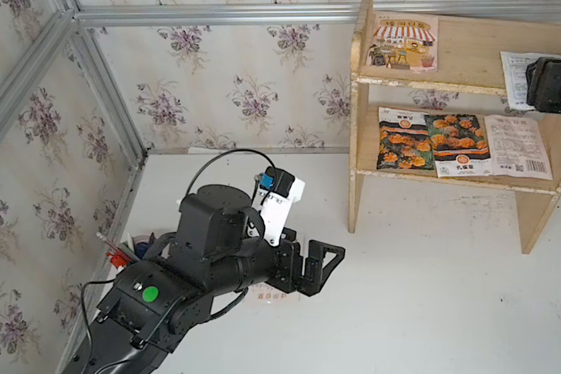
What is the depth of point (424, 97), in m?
1.168
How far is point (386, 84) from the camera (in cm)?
74.3
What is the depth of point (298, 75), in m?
1.103
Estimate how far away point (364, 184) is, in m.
1.170
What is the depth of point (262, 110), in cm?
118.1
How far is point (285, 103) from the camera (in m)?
1.161
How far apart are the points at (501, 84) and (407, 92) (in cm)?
44.1
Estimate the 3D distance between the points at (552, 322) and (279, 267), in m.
0.637
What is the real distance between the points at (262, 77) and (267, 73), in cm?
1.7
